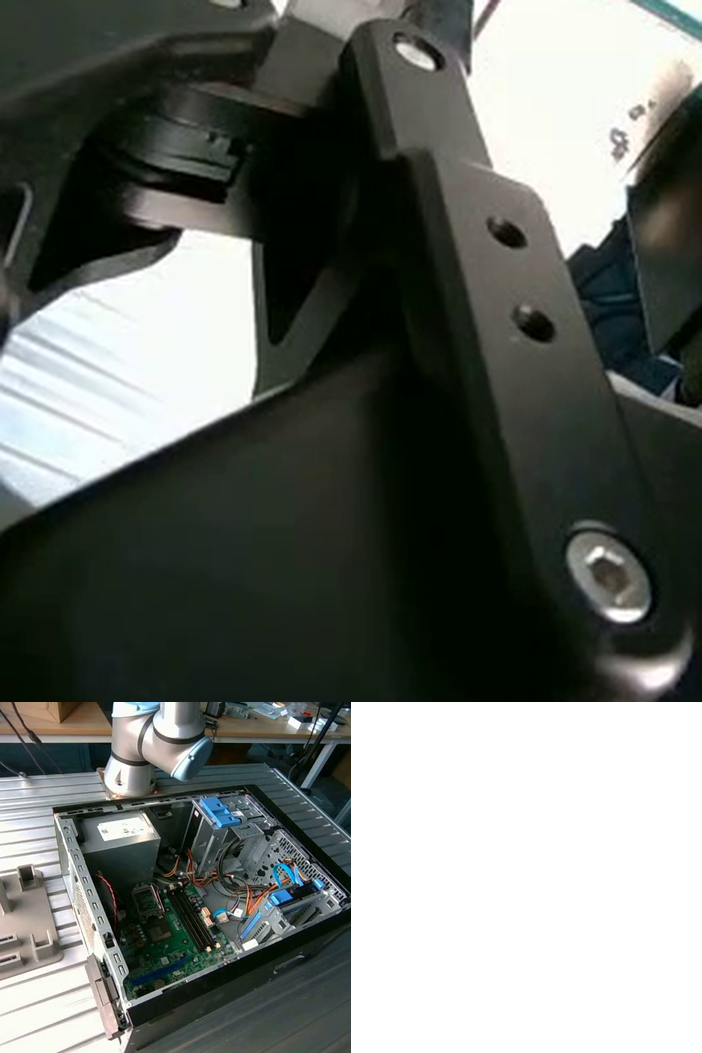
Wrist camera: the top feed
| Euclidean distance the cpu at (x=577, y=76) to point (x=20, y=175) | 8.4cm |
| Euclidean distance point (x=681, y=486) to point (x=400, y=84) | 4.8cm |
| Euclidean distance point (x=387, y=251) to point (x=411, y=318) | 0.9cm |
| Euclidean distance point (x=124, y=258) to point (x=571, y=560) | 6.2cm |
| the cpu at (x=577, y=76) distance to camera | 14.5cm |
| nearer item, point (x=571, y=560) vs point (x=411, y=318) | point (x=571, y=560) |
